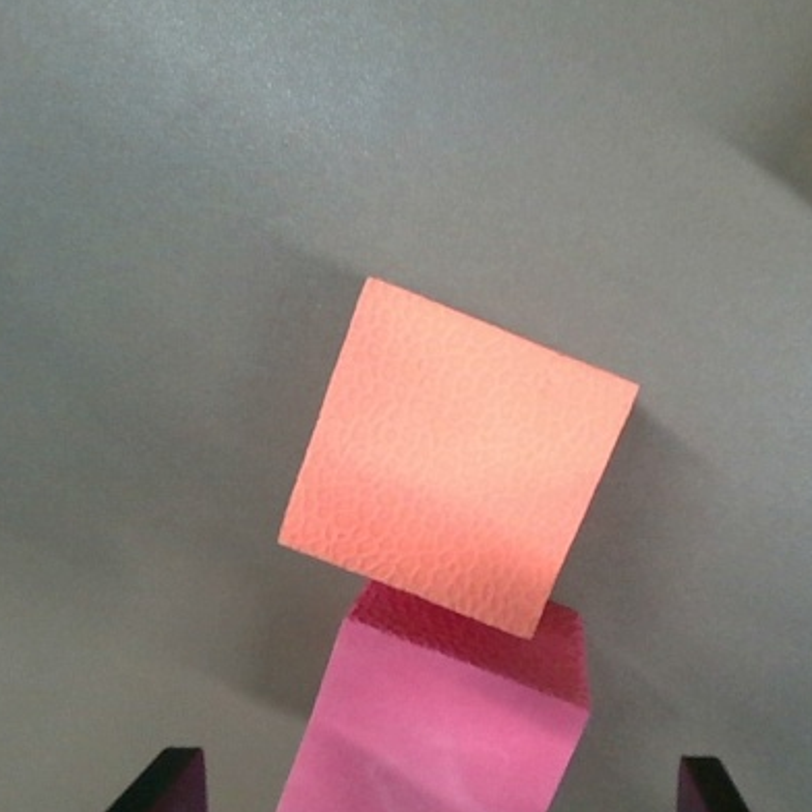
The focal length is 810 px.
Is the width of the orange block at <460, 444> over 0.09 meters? no
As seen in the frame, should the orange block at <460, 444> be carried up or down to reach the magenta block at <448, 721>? down
